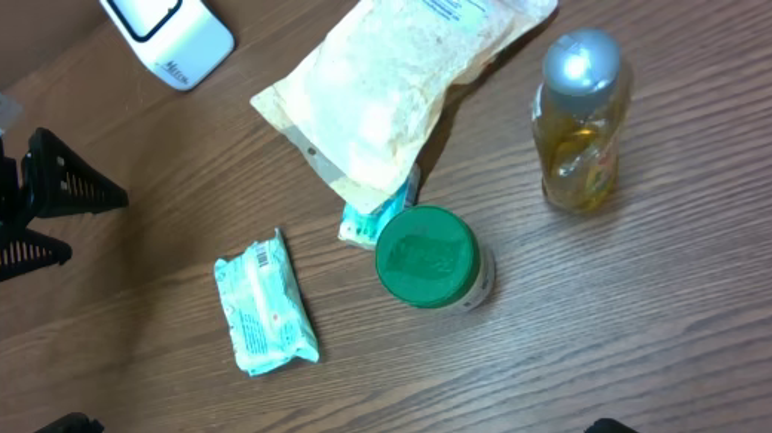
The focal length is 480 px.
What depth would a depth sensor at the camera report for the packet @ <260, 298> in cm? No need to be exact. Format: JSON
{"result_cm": 43}
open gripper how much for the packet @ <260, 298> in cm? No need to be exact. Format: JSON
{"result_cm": 7}
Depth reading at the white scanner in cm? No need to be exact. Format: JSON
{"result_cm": 49}
